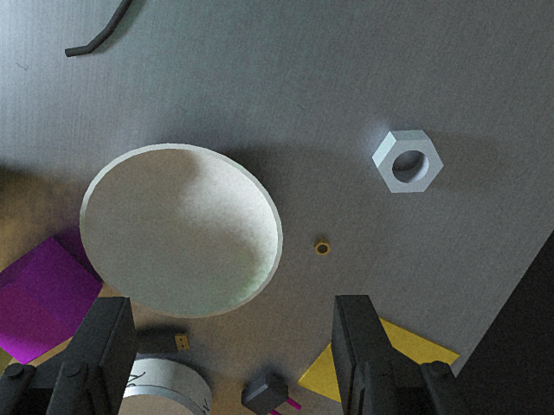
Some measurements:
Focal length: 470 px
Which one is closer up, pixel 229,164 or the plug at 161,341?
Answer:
pixel 229,164
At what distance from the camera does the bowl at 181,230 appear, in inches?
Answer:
11.9
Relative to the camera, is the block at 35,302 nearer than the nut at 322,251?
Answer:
Yes.
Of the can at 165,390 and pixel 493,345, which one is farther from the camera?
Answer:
pixel 493,345
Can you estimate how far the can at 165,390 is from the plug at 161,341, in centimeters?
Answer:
3.4
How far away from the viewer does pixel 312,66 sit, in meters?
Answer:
0.259
